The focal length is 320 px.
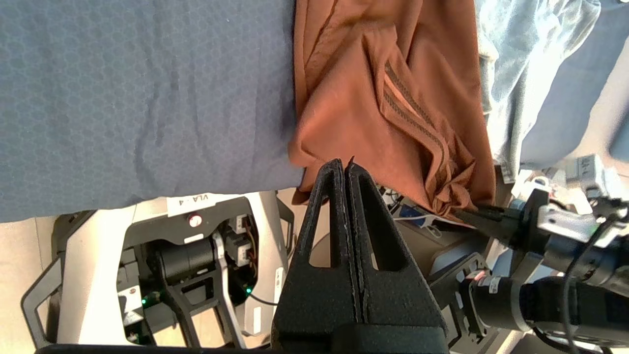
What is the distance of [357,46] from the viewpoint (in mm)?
290

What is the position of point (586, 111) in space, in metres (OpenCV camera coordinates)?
(0.976, -0.248, 1.158)

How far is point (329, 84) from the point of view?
28.5 centimetres

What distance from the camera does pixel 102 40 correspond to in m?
0.199

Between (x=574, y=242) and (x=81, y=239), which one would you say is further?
(x=81, y=239)

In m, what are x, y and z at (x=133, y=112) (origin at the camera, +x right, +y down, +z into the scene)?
(-0.132, -0.048, 0.229)

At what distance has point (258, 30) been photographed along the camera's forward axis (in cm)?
25.6

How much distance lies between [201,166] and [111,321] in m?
0.490

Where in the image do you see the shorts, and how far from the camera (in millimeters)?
(373, 113), 320 millimeters

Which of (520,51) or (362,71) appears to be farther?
(520,51)

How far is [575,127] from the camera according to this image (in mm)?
1134

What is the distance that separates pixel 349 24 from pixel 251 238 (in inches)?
24.76

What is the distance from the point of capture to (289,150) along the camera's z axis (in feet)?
1.022

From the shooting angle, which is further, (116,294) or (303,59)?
(116,294)

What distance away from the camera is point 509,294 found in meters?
0.469

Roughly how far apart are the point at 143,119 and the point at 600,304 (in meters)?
0.523

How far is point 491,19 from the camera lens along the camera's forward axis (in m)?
0.485

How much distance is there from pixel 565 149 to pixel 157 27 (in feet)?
4.648
